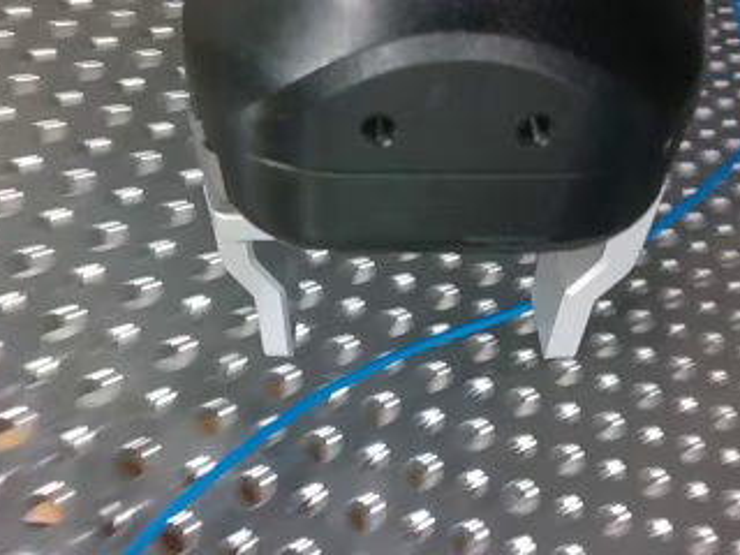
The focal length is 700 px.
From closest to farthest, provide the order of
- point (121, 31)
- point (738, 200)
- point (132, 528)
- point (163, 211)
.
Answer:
point (132, 528), point (163, 211), point (121, 31), point (738, 200)

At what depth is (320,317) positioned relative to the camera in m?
0.20

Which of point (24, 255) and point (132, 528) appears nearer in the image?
point (132, 528)

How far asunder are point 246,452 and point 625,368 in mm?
124

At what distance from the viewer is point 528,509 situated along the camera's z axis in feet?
0.61

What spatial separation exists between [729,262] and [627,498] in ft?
0.39

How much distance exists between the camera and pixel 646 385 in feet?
0.73

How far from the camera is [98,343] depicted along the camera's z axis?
175mm

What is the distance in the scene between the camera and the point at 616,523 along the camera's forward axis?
192 millimetres

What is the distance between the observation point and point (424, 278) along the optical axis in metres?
0.22

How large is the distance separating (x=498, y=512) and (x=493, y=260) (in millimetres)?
83

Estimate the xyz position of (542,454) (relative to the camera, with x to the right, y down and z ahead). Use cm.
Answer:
(4.8, 5.0, 19.7)

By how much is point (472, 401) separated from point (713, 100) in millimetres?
219

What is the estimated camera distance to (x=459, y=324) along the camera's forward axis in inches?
8.38

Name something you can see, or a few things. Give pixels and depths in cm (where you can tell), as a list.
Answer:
- table (10,232): 18.4 cm
- blue cable (391,357)

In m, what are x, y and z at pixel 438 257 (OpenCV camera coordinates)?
(0.022, -0.006, 0.225)

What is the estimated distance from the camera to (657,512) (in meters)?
0.20

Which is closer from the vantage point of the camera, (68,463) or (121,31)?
(68,463)
